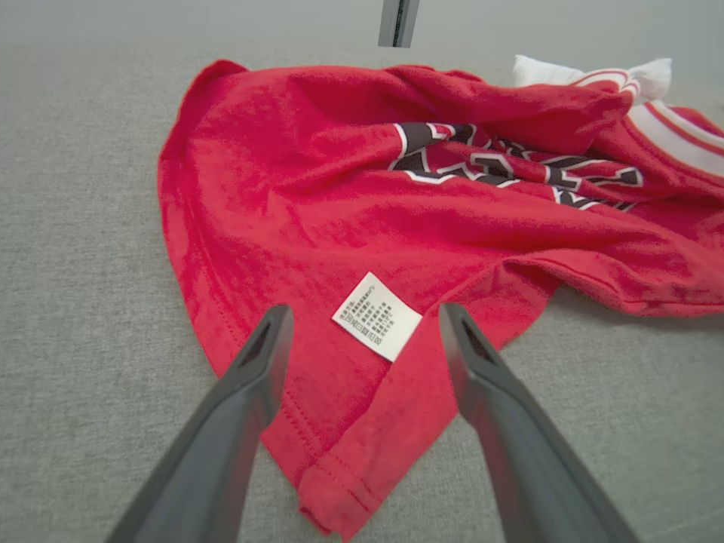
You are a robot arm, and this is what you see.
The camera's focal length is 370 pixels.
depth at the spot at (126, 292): 16.2cm
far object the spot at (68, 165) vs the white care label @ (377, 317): the spot at (68, 165)
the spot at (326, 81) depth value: 20.3cm
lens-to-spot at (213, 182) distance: 18.2cm
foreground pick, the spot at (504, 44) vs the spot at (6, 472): the spot at (6, 472)
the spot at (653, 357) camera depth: 17.5cm
